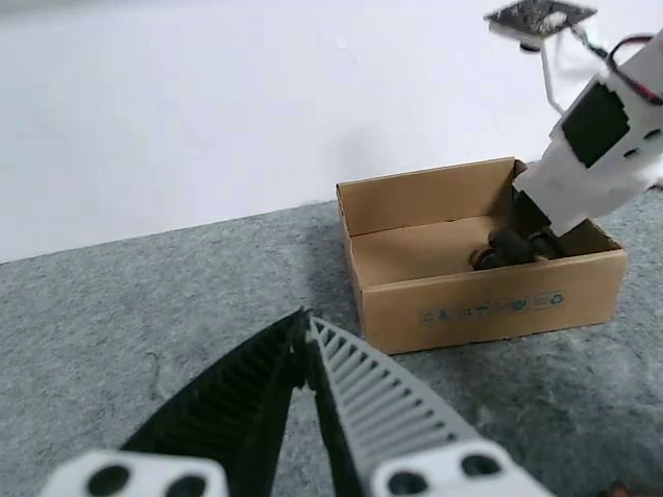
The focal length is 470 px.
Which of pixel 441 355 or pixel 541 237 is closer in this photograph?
pixel 441 355

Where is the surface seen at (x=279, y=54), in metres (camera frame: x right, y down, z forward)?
(-0.045, -0.168, 0.410)

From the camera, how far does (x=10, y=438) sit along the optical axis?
0.276 metres

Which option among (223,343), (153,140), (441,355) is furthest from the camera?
(153,140)

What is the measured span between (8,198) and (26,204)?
15 millimetres

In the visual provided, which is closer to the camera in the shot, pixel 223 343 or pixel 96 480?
pixel 96 480

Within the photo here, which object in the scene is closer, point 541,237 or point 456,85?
point 541,237

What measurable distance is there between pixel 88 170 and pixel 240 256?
168 millimetres

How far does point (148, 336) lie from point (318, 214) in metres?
0.195

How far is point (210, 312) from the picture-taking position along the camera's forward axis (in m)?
0.351

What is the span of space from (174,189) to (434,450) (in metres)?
0.426

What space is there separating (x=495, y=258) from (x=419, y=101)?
184 millimetres

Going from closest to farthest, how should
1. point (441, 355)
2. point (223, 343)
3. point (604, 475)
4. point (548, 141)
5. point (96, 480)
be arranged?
point (96, 480)
point (604, 475)
point (441, 355)
point (223, 343)
point (548, 141)

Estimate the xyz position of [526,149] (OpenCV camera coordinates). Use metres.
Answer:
(0.201, -0.102, 0.485)

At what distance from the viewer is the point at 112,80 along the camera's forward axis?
404mm

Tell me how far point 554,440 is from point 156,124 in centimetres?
38.9

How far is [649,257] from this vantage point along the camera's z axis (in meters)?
0.332

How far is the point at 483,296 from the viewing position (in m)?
0.266

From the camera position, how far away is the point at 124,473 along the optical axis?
73 mm

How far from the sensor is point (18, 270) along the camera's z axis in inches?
17.54

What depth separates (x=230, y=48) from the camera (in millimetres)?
403

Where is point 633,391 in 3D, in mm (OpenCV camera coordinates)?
(157, 74, 243)

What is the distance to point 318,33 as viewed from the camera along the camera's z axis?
1.333ft
